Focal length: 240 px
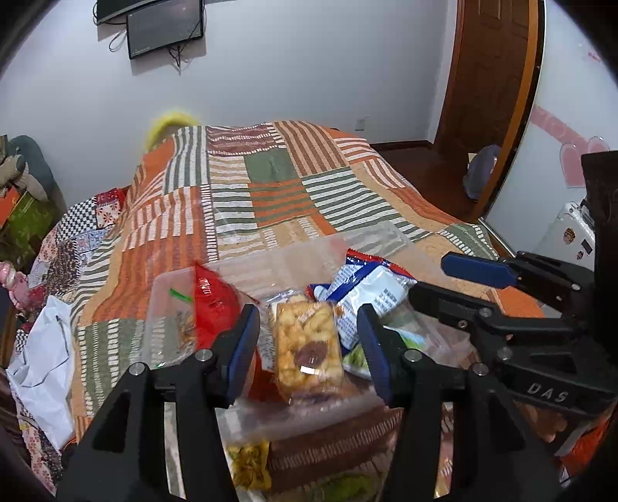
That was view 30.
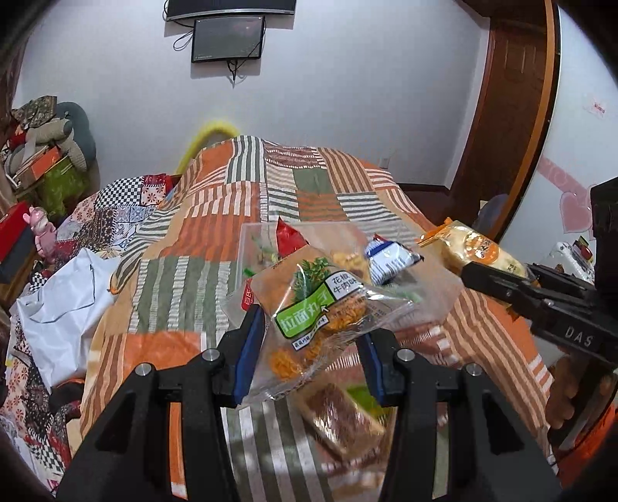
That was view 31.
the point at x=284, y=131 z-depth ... 55.5 inches
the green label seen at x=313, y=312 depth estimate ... 3.6 inches
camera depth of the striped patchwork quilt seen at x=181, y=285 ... 11.1 inches
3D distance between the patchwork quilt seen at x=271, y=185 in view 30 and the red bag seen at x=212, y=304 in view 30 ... 14.2 inches
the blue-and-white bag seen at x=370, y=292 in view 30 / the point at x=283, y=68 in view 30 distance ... 55.5 inches
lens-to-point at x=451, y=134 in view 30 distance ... 64.7 inches
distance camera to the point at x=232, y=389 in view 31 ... 2.5 inches
